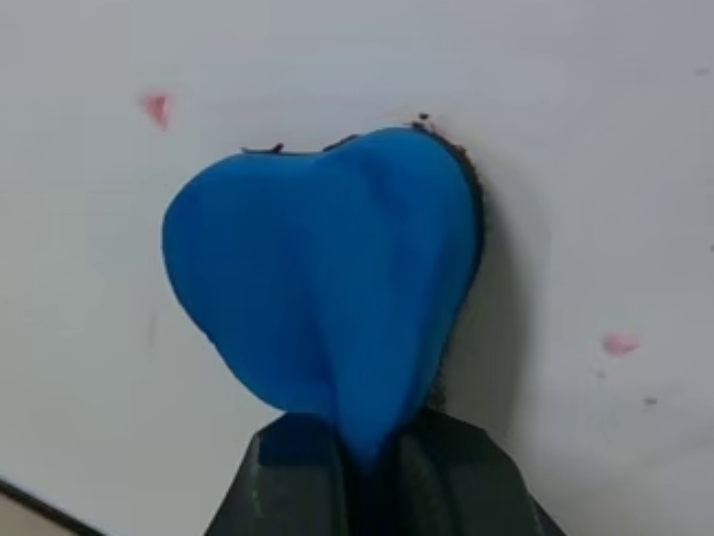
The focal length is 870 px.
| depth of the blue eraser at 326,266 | 9.2cm |
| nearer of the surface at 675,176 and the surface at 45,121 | the surface at 675,176 |
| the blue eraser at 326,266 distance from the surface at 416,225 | 1.1cm |
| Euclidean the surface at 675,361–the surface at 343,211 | 4.1cm |
